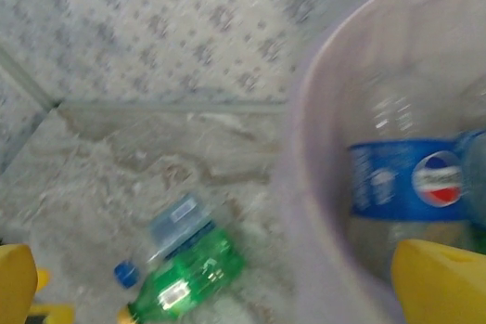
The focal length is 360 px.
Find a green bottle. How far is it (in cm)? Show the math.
Location: (204, 268)
Edges: (162, 265), (192, 308)
Size in pixels = sqrt((192 - 162)**2 + (308 - 265)**2) = 52 px
Real size ~ 5.7 cm
Distance from the camera = focal length * real size / size in pixels = 360 * 5.7 / 52 = 39.5 cm
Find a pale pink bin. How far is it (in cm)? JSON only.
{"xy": [439, 20], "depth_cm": 24.7}
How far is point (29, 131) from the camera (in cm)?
87.9
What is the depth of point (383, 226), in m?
0.187
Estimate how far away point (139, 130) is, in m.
0.697
